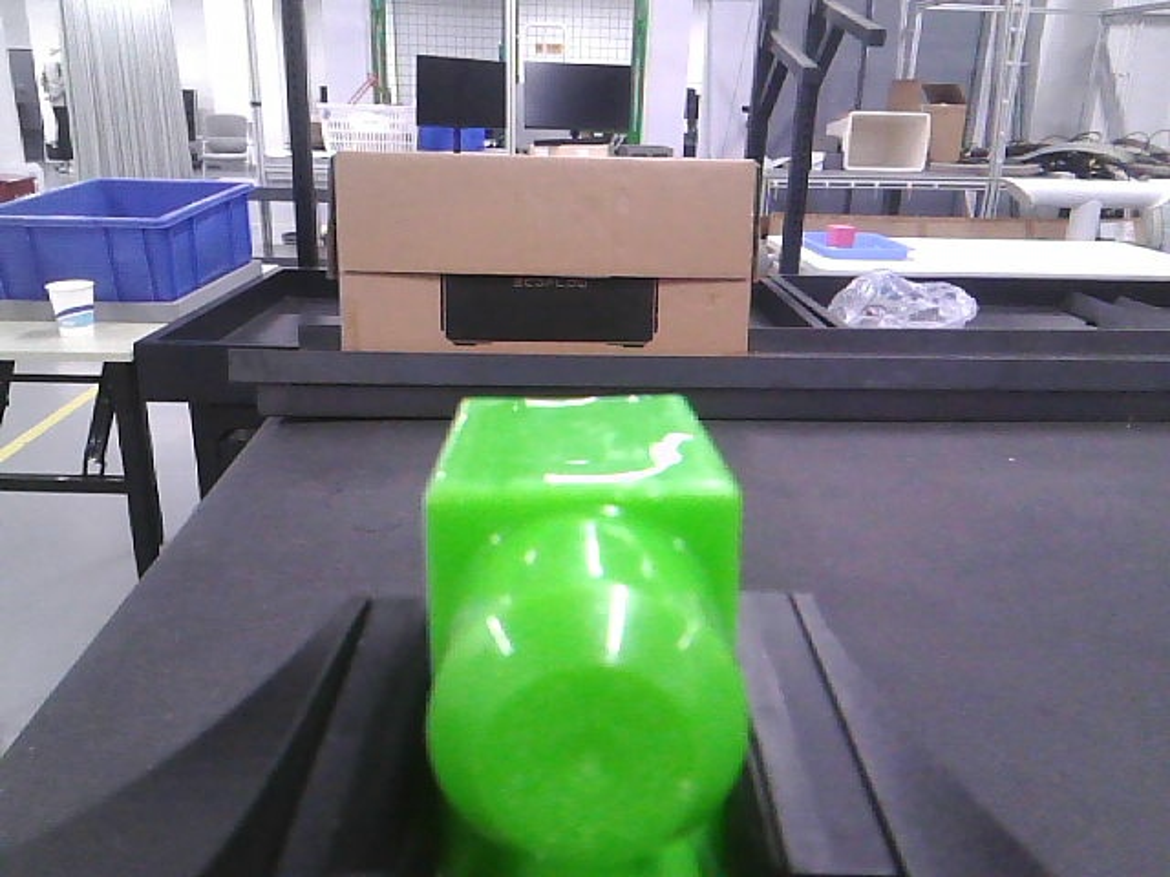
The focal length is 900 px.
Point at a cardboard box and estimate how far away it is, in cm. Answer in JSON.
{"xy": [545, 249], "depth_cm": 95.4}
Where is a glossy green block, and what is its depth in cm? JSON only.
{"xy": [582, 550], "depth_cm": 8.3}
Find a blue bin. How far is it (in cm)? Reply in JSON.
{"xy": [119, 240], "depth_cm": 139.1}
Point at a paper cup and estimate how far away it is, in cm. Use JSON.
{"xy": [72, 304], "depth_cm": 134.2}
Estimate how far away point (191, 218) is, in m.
1.48
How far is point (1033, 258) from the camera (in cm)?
218.3
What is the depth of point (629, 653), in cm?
7.5
